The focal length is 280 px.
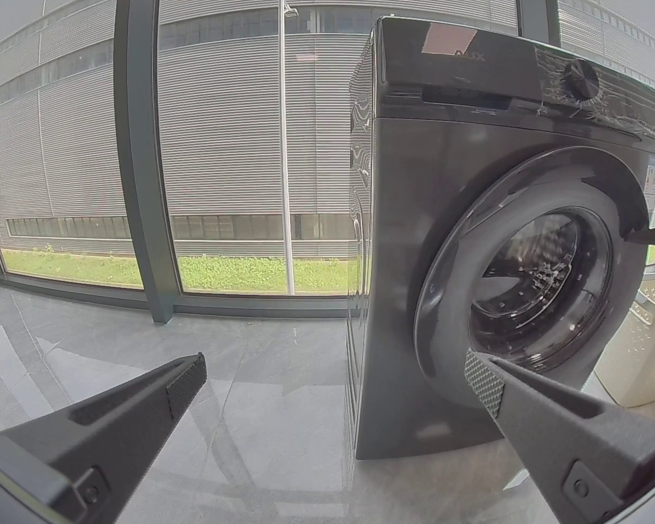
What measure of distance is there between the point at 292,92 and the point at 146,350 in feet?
3.474

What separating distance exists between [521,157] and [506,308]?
0.325m

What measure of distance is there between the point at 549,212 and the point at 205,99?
1.044 meters

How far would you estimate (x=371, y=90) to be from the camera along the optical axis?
0.289 m

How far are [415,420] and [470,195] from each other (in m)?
0.449

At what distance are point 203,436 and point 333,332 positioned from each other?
1.861 ft

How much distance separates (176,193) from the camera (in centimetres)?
97.4

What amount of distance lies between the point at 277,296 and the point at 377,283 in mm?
833

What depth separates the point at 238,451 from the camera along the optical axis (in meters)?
0.608

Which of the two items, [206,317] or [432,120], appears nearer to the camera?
[432,120]

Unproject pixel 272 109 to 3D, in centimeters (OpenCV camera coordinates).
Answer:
(-19.2, -52.2, 85.0)

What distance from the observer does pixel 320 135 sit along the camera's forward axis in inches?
34.99

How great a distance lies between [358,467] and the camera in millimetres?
578

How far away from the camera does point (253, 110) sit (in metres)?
0.850

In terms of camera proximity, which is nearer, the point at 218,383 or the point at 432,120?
the point at 432,120

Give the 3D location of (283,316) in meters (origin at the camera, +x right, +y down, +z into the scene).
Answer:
(-0.178, 0.224, 1.117)

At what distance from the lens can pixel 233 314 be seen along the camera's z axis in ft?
3.656

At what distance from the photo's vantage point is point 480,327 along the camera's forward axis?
1.659ft

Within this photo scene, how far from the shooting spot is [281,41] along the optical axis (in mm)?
740

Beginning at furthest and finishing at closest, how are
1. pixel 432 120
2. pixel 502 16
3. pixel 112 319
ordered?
pixel 112 319
pixel 502 16
pixel 432 120

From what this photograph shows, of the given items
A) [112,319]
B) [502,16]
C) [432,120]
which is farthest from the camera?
[112,319]

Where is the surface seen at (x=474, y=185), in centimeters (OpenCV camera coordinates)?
(18.7, -9.2, 31.5)

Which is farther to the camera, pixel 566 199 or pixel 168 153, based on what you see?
pixel 168 153
